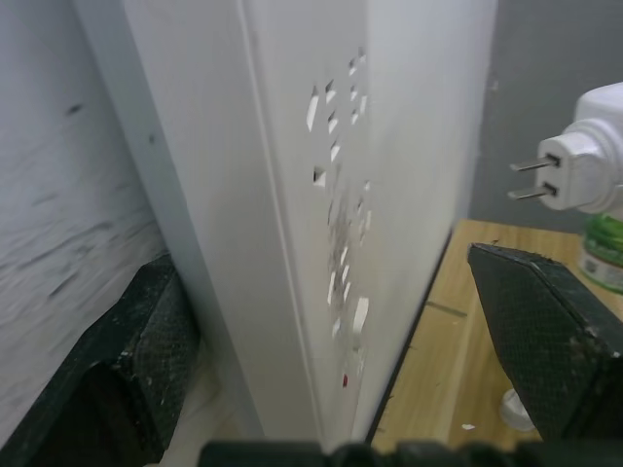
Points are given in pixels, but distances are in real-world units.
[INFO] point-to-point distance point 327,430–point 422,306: 37.0cm
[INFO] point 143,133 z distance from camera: 6.3cm
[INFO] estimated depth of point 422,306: 44.6cm
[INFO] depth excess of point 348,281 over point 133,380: 6.6cm
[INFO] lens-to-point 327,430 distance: 10.1cm
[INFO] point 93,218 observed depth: 7.4cm
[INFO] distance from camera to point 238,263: 7.1cm
